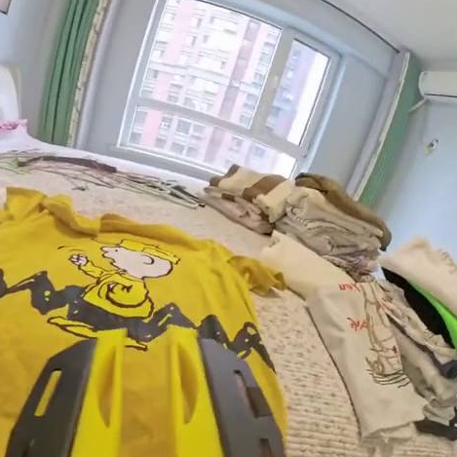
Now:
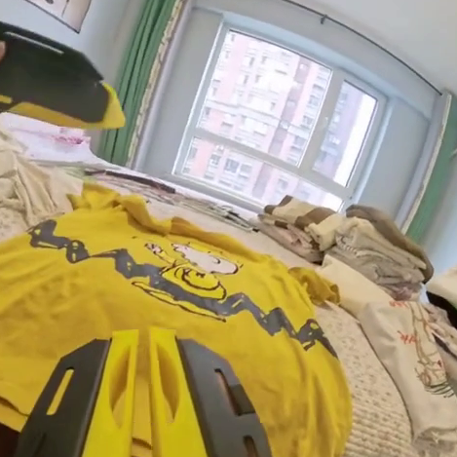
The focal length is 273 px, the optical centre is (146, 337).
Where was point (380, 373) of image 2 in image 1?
[326, 370]
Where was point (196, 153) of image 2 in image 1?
[145, 117]
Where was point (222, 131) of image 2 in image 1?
[171, 93]
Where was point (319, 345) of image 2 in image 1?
[254, 354]
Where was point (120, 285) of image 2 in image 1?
[35, 326]
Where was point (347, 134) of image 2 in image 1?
[300, 92]
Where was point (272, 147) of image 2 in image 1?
[223, 107]
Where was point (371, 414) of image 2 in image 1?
[311, 424]
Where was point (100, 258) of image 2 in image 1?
[17, 292]
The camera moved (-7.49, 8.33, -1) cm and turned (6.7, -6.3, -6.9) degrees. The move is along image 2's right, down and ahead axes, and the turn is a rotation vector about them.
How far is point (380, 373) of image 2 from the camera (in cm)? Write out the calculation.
Same point in image 1: (326, 370)
Lens distortion: too large to triangulate
Estimated depth: about 40.4 cm
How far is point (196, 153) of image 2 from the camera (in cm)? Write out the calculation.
Same point in image 1: (145, 117)
Lens distortion: too large to triangulate
Estimated depth: about 258.5 cm
